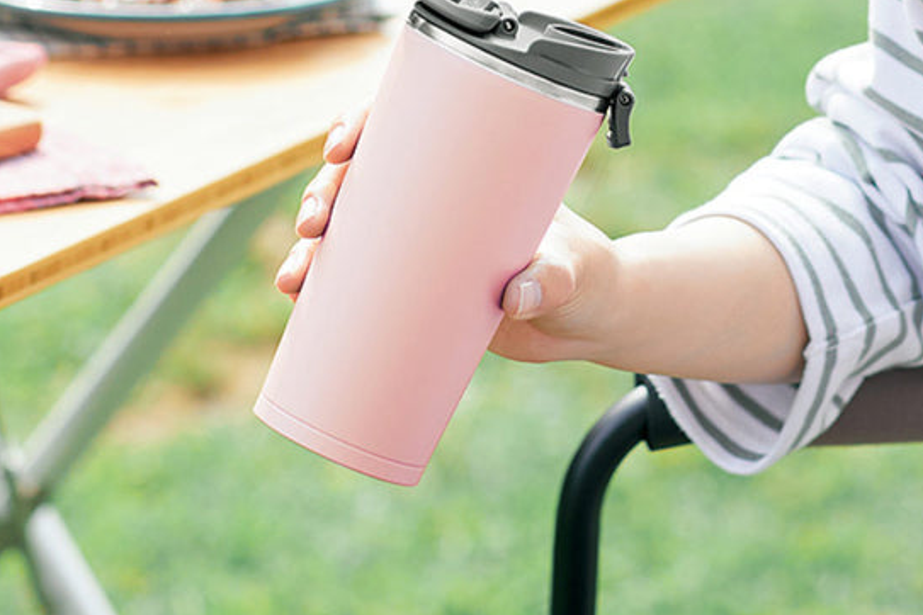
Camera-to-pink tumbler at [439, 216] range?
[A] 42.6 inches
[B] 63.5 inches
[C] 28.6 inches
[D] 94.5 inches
A
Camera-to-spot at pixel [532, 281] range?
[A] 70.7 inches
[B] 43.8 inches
B
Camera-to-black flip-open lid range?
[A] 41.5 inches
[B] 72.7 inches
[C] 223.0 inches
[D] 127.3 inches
A
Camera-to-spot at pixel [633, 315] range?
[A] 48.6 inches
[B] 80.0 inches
A
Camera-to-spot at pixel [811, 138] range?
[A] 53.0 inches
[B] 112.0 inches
A
